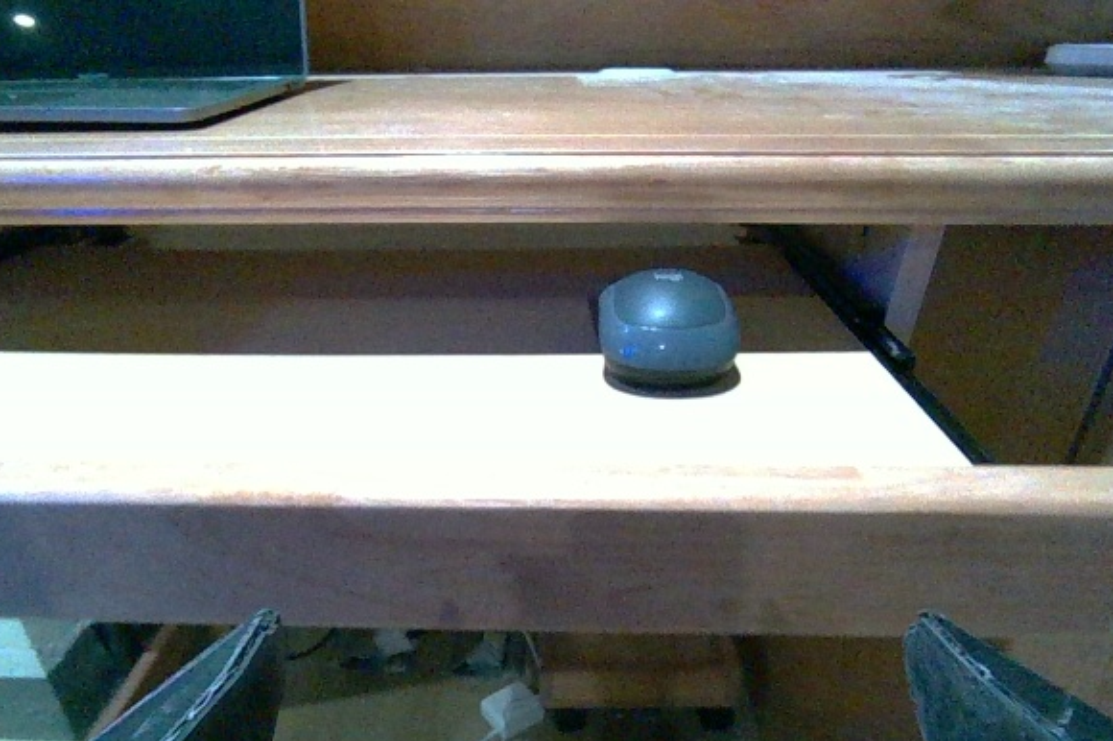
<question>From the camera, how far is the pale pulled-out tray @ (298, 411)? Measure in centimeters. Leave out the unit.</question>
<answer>29.1</answer>
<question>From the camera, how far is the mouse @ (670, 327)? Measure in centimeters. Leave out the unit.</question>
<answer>28.8</answer>
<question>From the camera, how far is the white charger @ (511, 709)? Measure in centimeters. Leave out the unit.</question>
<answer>101.2</answer>
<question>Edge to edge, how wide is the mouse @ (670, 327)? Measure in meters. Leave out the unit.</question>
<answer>0.055</answer>
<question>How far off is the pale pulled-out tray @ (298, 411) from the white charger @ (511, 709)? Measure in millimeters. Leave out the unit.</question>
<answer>799</answer>
